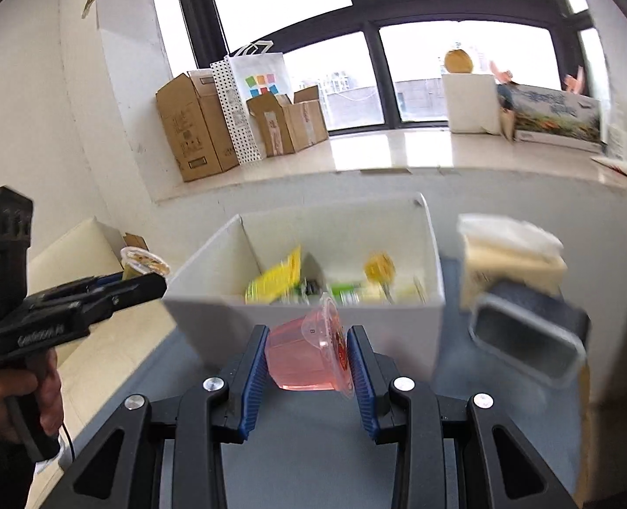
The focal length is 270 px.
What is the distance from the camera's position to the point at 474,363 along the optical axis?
23.1 cm

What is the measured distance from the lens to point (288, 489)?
0.549 feet

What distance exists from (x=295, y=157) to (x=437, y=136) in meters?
0.405

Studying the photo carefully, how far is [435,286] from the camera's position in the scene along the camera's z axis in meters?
0.200

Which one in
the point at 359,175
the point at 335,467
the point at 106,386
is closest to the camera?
the point at 335,467

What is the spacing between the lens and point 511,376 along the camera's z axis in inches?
7.86

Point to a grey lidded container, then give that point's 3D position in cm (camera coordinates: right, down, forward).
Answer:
(530, 342), at (20.8, 8.1, 18.5)

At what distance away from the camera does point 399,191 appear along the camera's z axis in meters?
0.450

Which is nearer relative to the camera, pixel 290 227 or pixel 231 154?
pixel 290 227

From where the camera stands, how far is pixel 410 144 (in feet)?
1.893

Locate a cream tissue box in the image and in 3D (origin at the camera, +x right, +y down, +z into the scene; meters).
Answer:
(507, 259), at (0.214, 0.004, 0.239)

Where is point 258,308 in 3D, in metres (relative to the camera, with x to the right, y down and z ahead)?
(-0.046, 0.045, 0.218)

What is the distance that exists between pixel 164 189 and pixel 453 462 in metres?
1.082

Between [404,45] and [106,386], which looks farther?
[404,45]

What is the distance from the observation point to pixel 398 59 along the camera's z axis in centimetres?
73.8

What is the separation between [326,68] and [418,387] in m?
1.105

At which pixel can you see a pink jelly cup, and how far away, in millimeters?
(306, 355), 105 millimeters

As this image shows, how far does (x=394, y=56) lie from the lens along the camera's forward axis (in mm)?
737

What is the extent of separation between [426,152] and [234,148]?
2.140 feet

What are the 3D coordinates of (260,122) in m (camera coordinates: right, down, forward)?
(-0.170, -0.432, 0.789)
